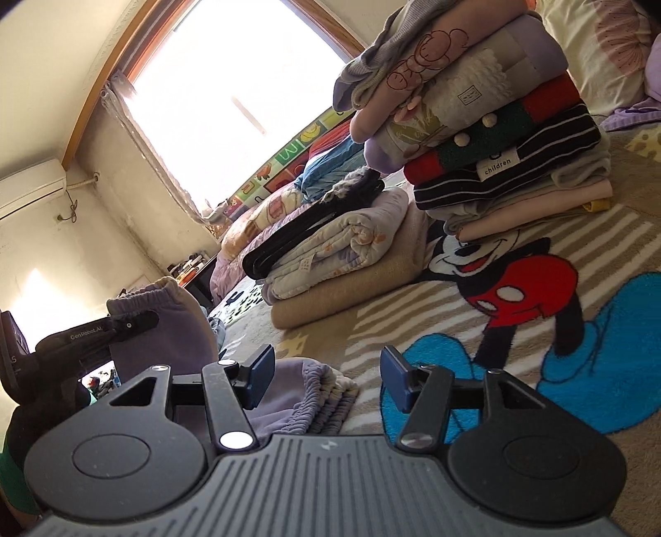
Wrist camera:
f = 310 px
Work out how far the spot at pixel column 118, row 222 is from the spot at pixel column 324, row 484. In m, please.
2.87 m

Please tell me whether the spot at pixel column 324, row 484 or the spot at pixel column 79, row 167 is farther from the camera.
the spot at pixel column 79, row 167

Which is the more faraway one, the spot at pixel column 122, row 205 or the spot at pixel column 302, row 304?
the spot at pixel column 122, row 205

